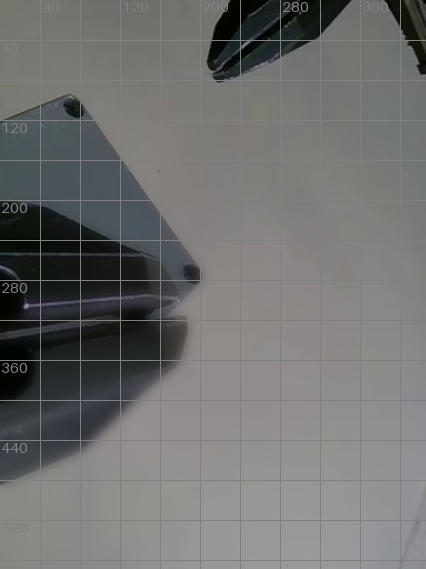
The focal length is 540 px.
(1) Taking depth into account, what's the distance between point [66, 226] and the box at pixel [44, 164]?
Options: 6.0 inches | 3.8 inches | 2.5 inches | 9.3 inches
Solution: 3.8 inches
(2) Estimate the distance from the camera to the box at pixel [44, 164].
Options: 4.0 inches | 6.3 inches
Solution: 6.3 inches
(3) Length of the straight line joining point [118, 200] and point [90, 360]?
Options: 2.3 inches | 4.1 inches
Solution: 4.1 inches
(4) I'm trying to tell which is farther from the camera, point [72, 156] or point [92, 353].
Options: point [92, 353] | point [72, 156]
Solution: point [72, 156]
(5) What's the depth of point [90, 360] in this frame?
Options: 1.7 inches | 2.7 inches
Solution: 2.7 inches
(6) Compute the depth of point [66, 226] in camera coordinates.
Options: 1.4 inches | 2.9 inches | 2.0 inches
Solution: 2.9 inches
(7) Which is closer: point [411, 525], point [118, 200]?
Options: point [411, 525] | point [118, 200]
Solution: point [118, 200]
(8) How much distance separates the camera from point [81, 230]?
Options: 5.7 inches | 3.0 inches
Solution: 3.0 inches
